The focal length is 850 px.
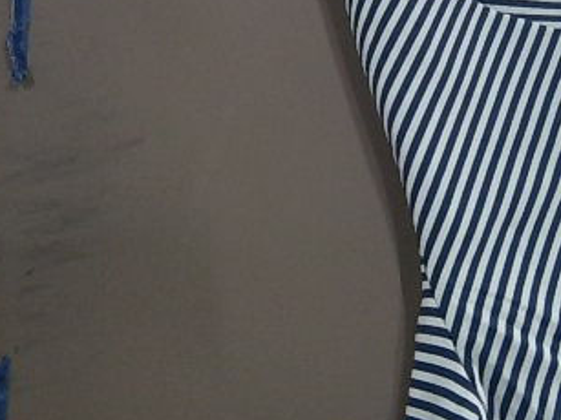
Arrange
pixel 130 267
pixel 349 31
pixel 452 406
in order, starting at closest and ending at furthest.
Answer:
pixel 452 406
pixel 130 267
pixel 349 31

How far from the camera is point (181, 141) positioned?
1.092ft

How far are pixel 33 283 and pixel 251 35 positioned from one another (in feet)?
0.415

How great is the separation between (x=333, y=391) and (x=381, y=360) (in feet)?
0.066

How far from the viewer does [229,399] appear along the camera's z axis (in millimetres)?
307

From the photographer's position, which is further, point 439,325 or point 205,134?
point 205,134

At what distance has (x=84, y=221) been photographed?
325 mm

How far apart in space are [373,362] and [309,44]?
0.129 metres

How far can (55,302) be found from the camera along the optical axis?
0.317m

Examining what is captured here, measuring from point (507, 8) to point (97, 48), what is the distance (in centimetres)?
16.8

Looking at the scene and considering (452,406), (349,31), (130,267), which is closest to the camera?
(452,406)

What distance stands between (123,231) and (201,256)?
0.031 m

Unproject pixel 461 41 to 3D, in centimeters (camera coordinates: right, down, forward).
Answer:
(7.3, -6.8, 33.5)

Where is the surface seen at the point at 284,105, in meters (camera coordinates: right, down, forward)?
(0.001, -0.042, 0.336)

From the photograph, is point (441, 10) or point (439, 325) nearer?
point (439, 325)

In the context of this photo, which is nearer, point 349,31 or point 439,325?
point 439,325

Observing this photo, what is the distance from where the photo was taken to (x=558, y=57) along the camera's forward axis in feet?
1.100

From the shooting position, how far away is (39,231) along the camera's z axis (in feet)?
1.065

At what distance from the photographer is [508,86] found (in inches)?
13.02

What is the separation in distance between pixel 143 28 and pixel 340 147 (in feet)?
0.309

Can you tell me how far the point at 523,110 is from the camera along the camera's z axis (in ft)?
1.076

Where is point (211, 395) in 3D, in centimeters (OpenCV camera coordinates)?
(-2.4, 6.5, 30.7)

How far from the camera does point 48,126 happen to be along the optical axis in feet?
1.101
